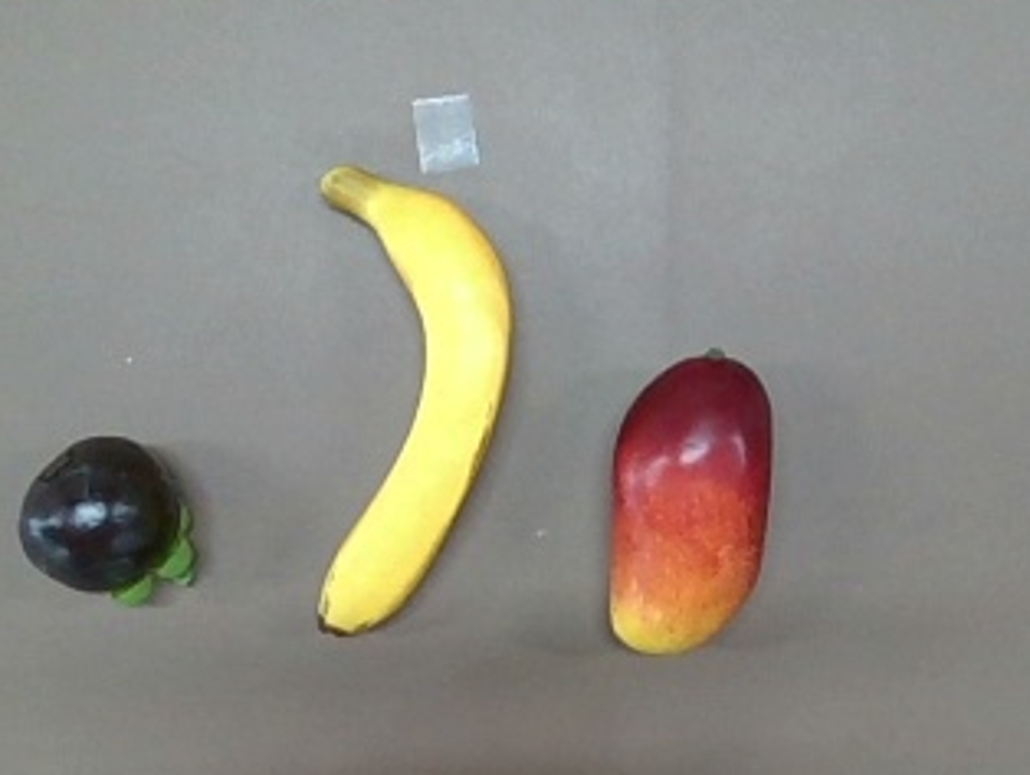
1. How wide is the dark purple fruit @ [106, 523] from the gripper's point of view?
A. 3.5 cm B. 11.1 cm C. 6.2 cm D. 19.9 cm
C
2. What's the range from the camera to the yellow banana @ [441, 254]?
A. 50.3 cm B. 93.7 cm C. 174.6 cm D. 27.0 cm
A
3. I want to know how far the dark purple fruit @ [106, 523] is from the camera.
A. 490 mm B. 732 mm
A
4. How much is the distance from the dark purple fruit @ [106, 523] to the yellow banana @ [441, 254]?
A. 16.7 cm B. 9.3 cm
A
